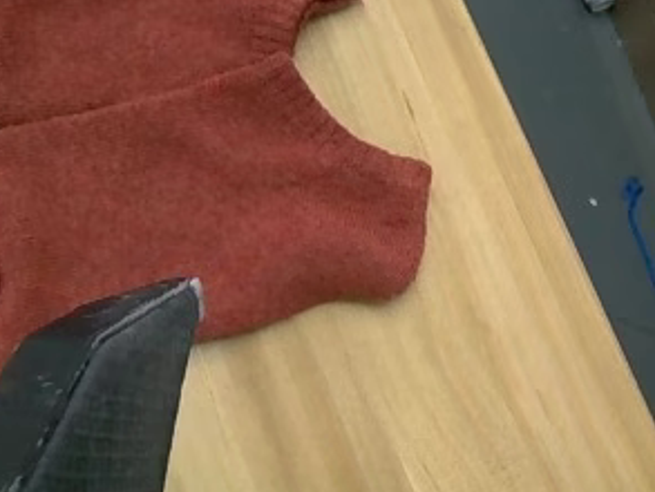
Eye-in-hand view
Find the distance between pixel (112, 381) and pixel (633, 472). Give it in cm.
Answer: 24.9 cm
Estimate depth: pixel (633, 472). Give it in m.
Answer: 0.287 m
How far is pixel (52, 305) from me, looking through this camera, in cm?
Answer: 24.2 cm
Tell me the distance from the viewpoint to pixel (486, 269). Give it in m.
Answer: 0.288 m
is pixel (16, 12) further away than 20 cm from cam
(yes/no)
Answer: Yes
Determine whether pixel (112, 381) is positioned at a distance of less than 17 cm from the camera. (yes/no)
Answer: Yes
